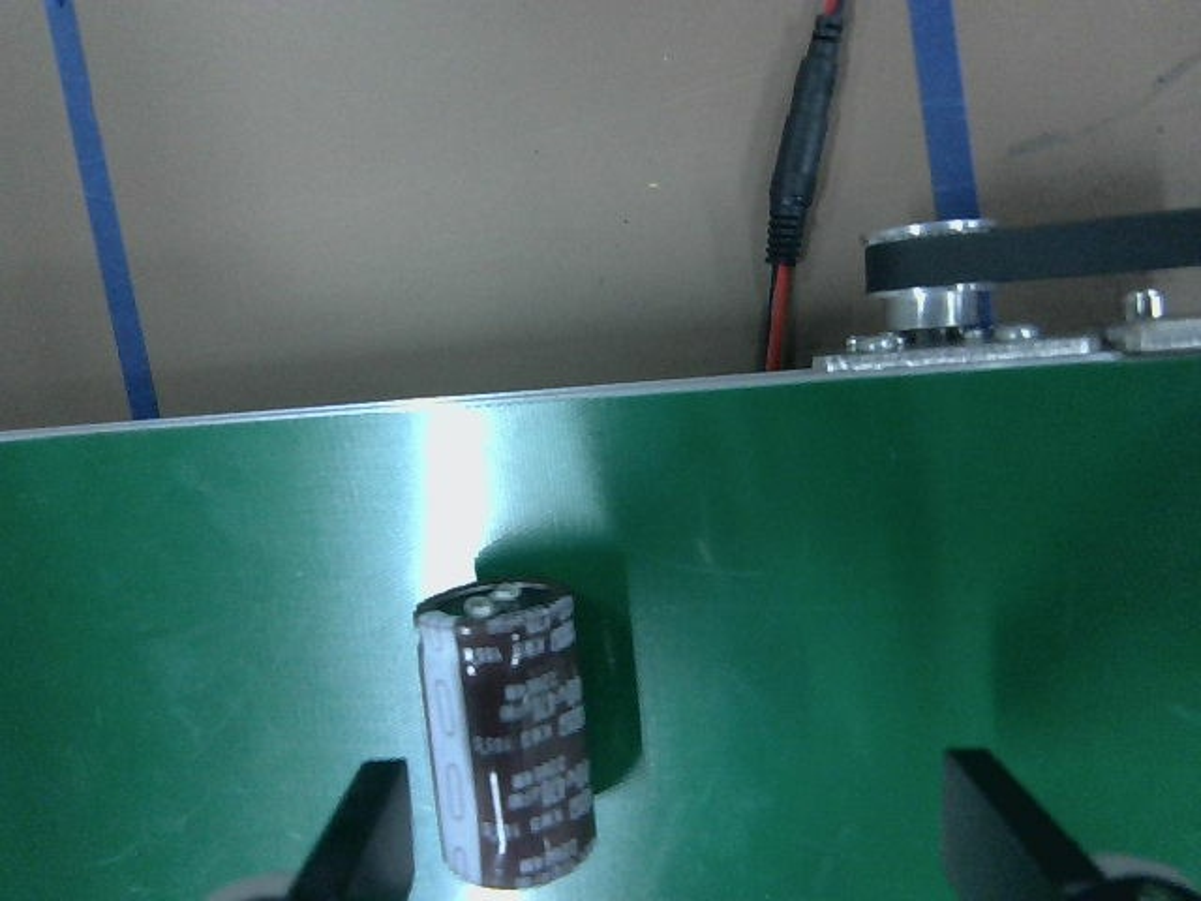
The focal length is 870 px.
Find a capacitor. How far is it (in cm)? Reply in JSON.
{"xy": [501, 693], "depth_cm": 15.9}
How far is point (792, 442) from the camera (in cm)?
16.6
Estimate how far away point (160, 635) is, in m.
0.204
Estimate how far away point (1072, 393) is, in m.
0.152
